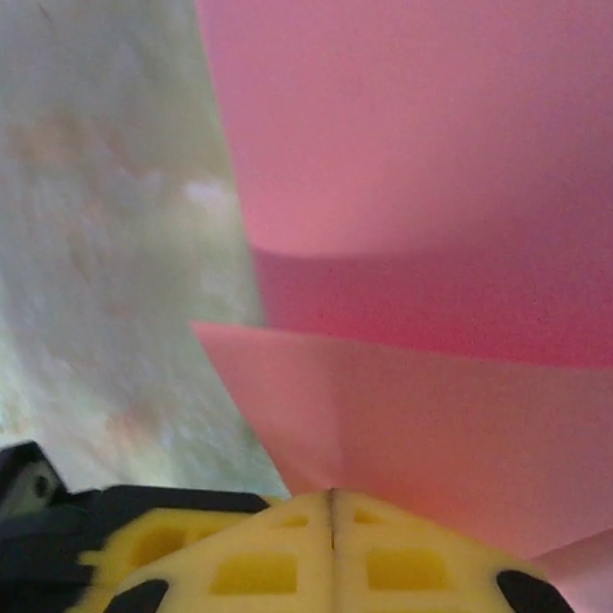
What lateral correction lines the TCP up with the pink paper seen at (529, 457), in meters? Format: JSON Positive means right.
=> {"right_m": 0.029}
